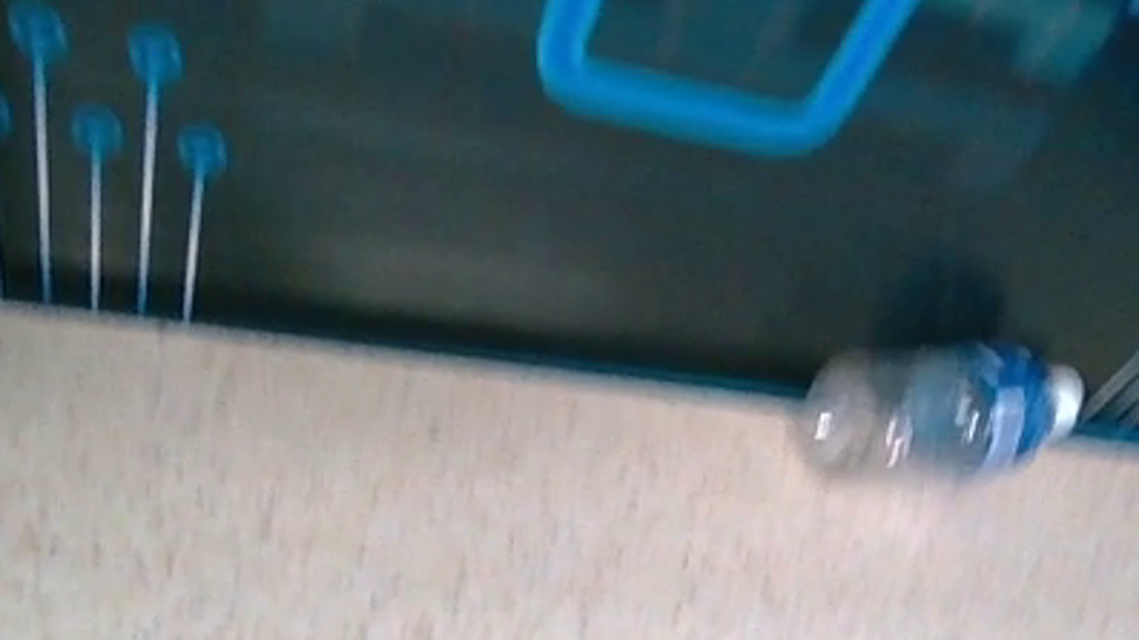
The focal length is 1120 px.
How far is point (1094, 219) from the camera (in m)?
0.535
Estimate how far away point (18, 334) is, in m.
0.445
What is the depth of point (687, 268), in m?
0.519
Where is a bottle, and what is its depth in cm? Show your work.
Pixel: (974, 408)
Endpoints: (942, 348), (942, 469)
Size in the image = 469 - 348 = 121 px
Actual size ~ 6.1 cm
Distance from the camera = focal length * actual size / size in the image = 1120 * 6.1 / 121 = 56.5 cm
